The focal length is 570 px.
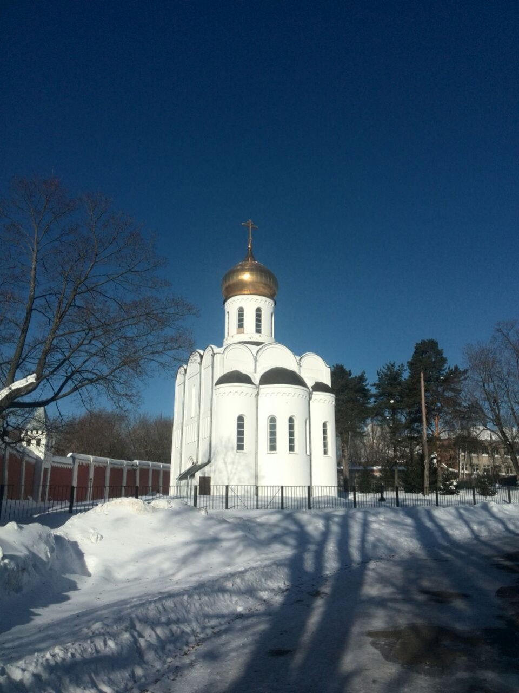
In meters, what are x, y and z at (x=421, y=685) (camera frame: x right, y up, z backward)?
(1.34, -2.79, -4.70)

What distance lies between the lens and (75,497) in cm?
2986

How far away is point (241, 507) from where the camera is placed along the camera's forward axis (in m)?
21.5

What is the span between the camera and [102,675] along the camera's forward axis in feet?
15.8

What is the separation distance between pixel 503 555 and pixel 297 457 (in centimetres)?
1545

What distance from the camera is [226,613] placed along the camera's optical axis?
24.0ft

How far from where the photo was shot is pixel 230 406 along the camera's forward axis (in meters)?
27.7

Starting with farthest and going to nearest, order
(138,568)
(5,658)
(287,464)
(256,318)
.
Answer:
1. (256,318)
2. (287,464)
3. (138,568)
4. (5,658)

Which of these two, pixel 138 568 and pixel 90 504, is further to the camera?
pixel 90 504

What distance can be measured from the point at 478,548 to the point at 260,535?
5.34 m

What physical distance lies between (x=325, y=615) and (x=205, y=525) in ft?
17.2

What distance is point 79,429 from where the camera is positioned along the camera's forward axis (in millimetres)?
16906

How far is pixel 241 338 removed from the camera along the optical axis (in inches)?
1296

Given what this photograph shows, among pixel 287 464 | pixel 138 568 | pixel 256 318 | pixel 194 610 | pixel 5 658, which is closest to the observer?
pixel 5 658

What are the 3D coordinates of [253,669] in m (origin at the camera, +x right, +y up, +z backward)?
(-0.06, -2.99, -5.28)

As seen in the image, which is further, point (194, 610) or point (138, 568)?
point (138, 568)

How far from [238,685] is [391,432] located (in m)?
38.7

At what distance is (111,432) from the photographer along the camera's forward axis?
2136 inches

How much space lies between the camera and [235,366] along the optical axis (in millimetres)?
30094

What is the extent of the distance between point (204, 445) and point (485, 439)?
2840 cm

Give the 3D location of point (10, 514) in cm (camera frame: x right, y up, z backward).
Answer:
(-695, -466, -1588)

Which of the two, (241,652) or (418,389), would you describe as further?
(418,389)

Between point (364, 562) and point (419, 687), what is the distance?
7.33 meters
